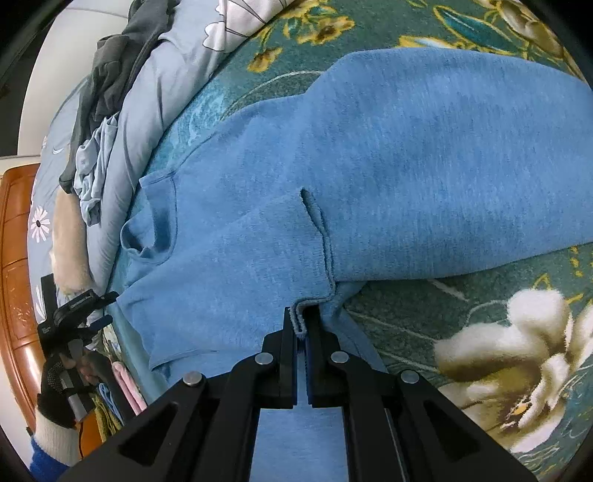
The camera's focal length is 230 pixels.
**what's the real distance the blue sweatshirt located at column 389, row 156 to the spot at column 272, row 251
I need it in metres.**
0.078 meters

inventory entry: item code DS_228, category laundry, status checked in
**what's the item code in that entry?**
the item code is DS_228.

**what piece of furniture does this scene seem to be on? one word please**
bed

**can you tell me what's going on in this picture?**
a black gripper is pinching a piece of clothing that's spread out on a flowery cover, with another gripper held by a gloved hand off to the left.

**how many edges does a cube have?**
twelve edges

**By how much does the camera's distance to the spot at column 214, row 224 exceed its distance to the blue sweatshirt located at column 389, row 156 in metres?**
0.072 meters

